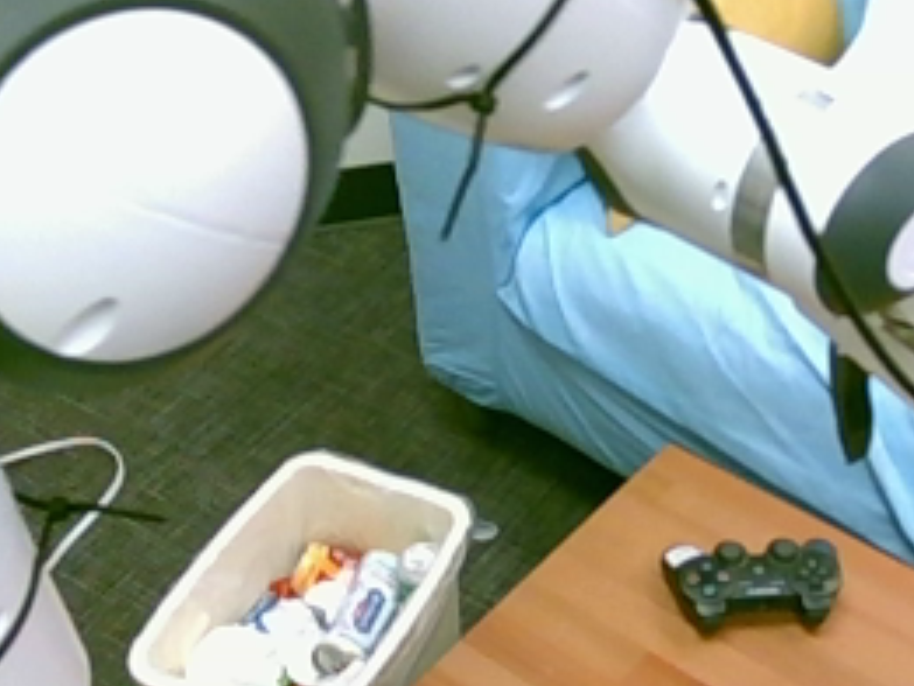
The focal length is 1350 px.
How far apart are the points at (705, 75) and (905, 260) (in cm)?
12.2
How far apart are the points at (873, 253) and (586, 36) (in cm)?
22.5
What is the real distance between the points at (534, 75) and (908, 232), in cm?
24.1
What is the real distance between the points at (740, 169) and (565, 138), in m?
0.184
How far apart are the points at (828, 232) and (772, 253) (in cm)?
3.3
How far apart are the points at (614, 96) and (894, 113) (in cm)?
20.1
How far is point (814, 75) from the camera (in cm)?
58.7
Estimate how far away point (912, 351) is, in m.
0.733
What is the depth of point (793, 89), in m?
0.580
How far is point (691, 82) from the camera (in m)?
0.602
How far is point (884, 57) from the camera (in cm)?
56.7
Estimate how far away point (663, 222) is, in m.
0.637
